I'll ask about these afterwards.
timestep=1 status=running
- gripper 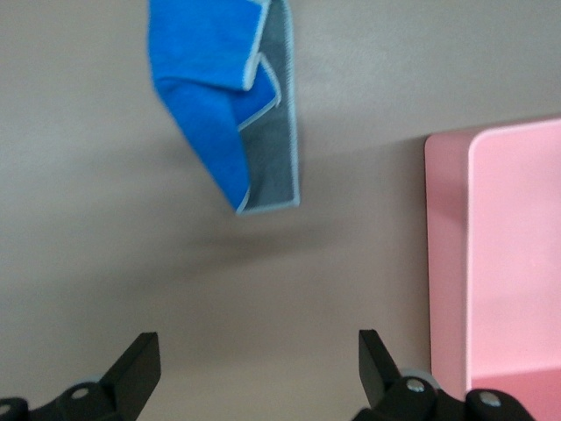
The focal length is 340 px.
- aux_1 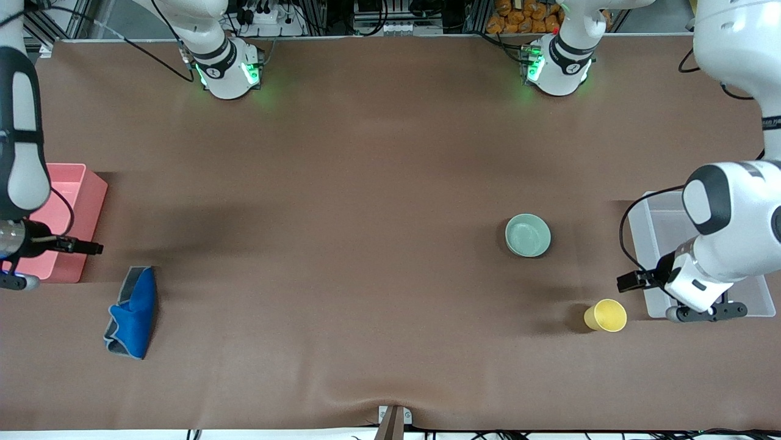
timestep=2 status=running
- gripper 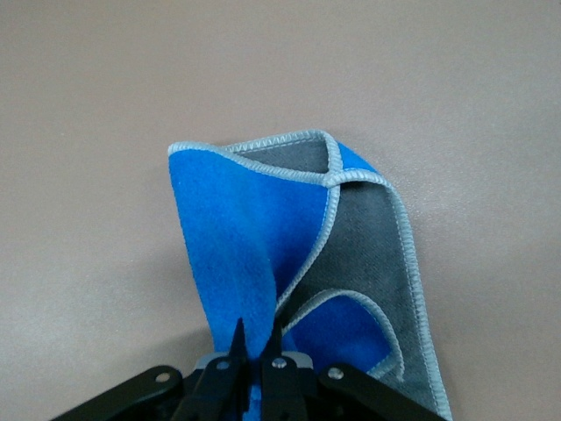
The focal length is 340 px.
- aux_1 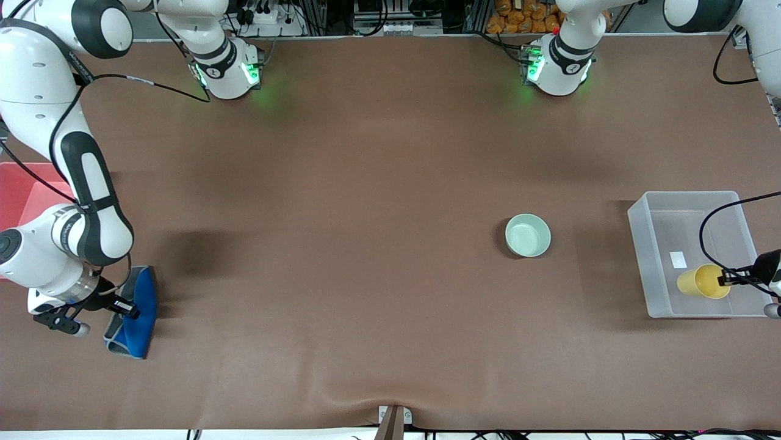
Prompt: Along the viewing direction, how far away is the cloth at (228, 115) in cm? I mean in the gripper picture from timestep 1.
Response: From the lens, the cloth at (228, 115) is about 30 centimetres away.

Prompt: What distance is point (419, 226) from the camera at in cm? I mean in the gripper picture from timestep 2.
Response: In camera coordinates, point (419, 226) has a depth of 19 centimetres.

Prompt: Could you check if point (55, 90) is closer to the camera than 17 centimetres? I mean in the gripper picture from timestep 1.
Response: No

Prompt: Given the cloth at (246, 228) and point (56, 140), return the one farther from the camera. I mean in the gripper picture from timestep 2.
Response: Checking the cloth at (246, 228) against point (56, 140), the farther from the camera turns out to be point (56, 140).

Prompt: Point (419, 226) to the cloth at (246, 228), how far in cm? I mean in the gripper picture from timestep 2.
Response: Point (419, 226) and the cloth at (246, 228) are 10 centimetres apart.

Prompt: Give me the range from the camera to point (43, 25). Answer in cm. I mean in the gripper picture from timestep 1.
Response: From the lens, point (43, 25) is about 30 centimetres away.

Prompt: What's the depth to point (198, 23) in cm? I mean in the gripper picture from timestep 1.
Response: The scene depth at point (198, 23) is 28 centimetres.

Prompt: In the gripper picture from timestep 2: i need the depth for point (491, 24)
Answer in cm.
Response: Point (491, 24) lies at roughly 19 centimetres from the camera.

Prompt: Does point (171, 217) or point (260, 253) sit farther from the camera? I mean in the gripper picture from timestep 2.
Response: Comparing point (260, 253) and point (171, 217), the more distant object is point (171, 217).

